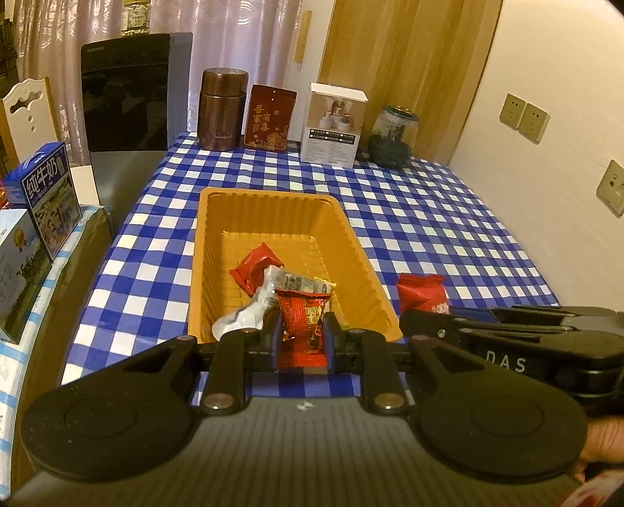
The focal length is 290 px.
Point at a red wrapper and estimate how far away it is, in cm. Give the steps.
Location: (254, 266)
Edges: (238, 285), (273, 252)
Apparent size = sqrt((273 - 238)^2 + (285 - 252)^2) = 48 px
Actual size: about 6.2 cm
Depth = focal length * actual size / apparent size = 290 * 6.2 / 48 = 37.5 cm
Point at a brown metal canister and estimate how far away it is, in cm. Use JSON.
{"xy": [222, 109], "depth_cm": 60.2}
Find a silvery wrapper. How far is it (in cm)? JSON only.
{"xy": [249, 311], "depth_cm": 30.6}
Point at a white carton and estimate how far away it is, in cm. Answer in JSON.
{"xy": [334, 124], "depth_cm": 63.5}
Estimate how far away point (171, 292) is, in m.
0.337
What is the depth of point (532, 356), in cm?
8.2
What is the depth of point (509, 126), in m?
0.611
